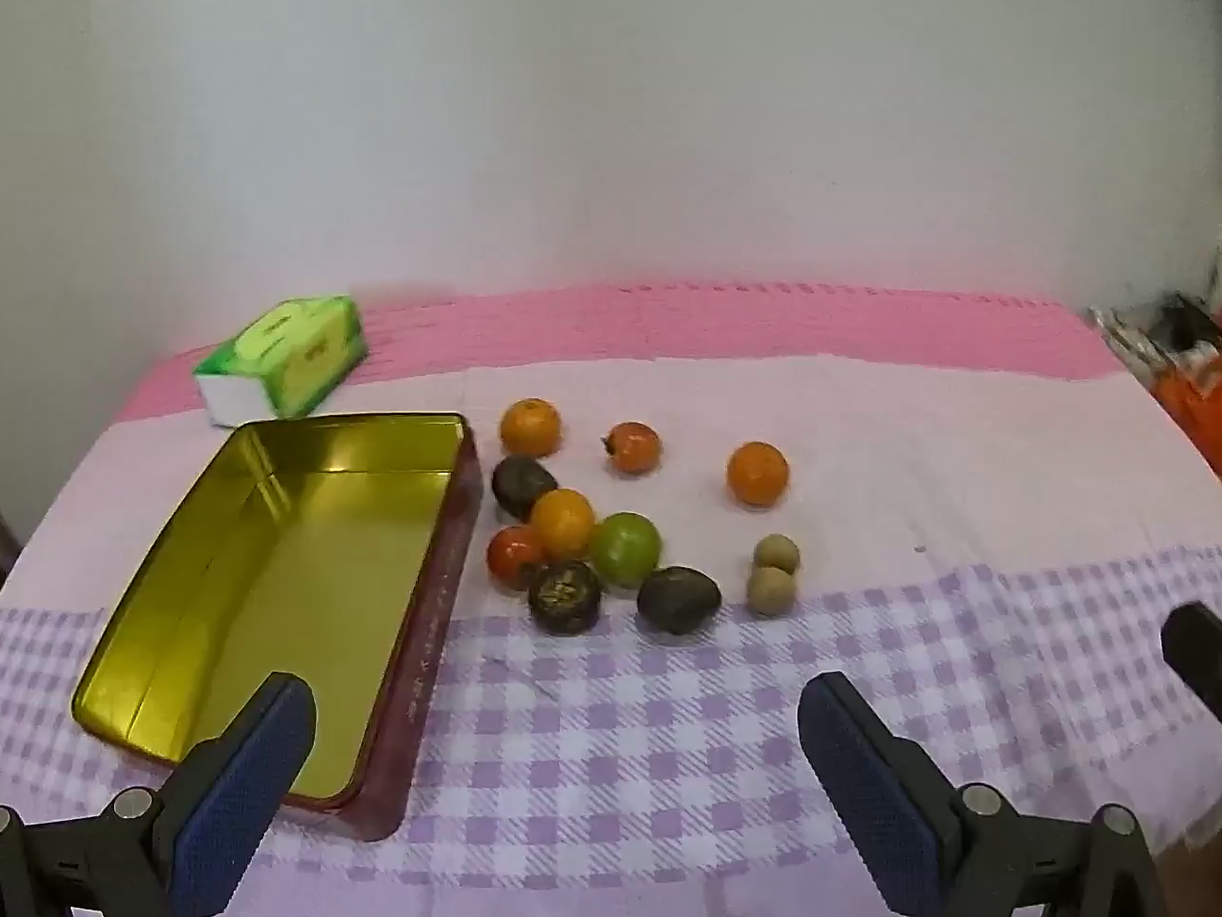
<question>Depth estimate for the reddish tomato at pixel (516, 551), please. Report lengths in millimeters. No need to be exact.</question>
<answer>292 mm.</answer>
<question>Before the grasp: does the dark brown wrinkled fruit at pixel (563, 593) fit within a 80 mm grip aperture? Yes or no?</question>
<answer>Yes.</answer>
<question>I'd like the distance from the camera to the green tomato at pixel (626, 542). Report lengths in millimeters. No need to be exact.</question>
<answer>278 mm.</answer>
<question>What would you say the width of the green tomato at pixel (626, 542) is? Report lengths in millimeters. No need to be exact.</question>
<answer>36 mm.</answer>
